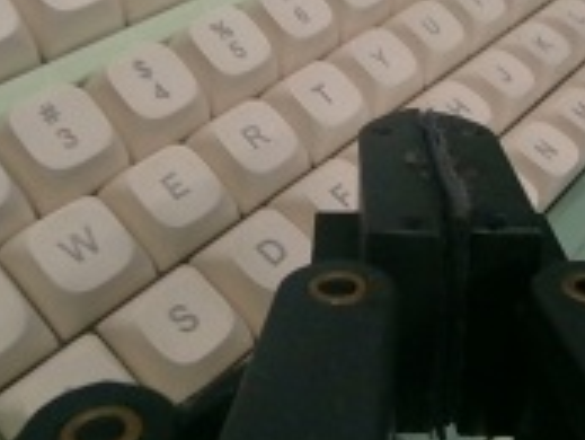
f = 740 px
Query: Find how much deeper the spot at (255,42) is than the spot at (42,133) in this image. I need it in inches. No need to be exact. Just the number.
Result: 1
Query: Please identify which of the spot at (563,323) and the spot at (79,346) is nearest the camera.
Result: spot at (563,323)
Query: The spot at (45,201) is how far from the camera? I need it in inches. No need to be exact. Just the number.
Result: 5
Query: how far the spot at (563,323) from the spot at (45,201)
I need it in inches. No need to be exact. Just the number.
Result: 3
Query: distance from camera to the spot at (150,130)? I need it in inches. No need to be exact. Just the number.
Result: 5
